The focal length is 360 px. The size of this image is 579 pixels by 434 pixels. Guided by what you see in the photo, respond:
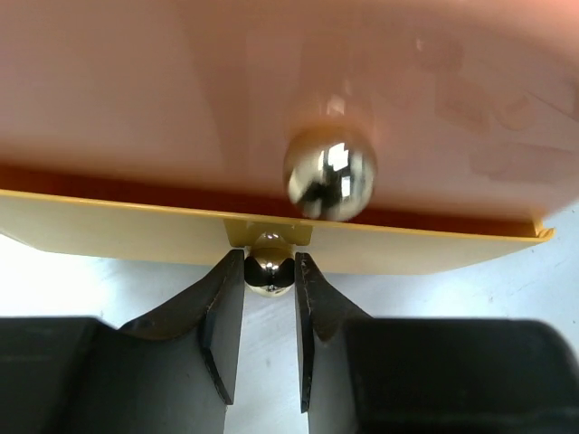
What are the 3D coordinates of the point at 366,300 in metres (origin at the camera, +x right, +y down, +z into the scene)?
(0.071, 0.068, 0.300)

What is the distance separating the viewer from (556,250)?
0.364 metres

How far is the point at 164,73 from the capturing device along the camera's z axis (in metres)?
0.077

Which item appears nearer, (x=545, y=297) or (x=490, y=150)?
(x=490, y=150)

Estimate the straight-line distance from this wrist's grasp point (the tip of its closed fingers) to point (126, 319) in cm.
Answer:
15.9

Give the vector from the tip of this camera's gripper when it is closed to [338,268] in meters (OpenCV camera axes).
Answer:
(0.036, 0.010, 0.047)

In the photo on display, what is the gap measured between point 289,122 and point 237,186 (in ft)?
0.114

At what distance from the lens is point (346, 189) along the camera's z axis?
87 mm

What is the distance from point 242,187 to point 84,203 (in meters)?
0.052

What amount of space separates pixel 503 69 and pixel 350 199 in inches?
1.69

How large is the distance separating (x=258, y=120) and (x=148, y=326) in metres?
0.054

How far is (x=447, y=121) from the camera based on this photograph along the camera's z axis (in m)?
0.089

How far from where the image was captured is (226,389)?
0.100 metres

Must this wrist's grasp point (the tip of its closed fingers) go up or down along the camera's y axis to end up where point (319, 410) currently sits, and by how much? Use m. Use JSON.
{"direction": "down", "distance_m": 0.020}

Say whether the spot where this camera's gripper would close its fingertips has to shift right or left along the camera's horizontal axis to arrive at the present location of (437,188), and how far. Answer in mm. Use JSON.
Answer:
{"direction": "right", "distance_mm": 56}

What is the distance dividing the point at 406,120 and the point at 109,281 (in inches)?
9.55

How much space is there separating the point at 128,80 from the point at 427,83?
6.7 cm

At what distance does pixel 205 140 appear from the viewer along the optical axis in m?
0.097

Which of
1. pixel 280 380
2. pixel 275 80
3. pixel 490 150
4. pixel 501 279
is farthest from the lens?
pixel 501 279

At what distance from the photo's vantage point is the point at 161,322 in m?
0.076

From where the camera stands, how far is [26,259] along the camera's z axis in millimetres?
250

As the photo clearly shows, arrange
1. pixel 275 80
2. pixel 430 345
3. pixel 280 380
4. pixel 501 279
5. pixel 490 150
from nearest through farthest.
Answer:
pixel 430 345 → pixel 275 80 → pixel 490 150 → pixel 280 380 → pixel 501 279

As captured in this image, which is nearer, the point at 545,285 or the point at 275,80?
the point at 275,80

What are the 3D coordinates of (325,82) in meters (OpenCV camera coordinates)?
(0.009, -0.030, 0.078)

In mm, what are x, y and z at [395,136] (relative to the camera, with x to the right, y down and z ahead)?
(30, -22, 93)

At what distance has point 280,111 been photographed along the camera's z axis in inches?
3.38

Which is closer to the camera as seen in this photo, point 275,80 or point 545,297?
point 275,80
